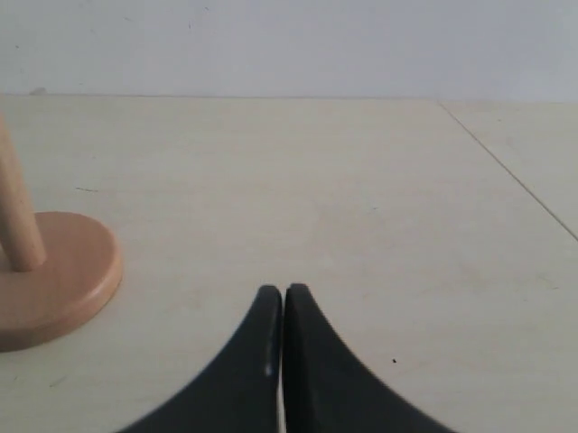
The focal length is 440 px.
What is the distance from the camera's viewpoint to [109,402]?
10.64 inches

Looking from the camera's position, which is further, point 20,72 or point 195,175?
point 20,72

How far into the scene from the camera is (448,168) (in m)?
0.533

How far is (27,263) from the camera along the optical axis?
12.80 inches

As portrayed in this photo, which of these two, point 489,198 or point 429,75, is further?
point 429,75

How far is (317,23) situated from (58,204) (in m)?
0.401

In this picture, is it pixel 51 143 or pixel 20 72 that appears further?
pixel 20 72

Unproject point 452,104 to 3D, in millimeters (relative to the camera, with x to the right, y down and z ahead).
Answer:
(257, -147, 700)

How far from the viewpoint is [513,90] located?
0.708m

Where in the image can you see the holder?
[51,280]

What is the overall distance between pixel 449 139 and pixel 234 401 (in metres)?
0.586

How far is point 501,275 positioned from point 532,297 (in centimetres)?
2.8

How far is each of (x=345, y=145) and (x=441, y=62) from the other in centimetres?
23.0

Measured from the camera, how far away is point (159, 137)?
0.550 m

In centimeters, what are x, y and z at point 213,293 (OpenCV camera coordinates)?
(-5.7, 7.4, 34.6)

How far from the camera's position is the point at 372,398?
0.068m

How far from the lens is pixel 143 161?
0.502 m

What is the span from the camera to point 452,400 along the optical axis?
285 millimetres
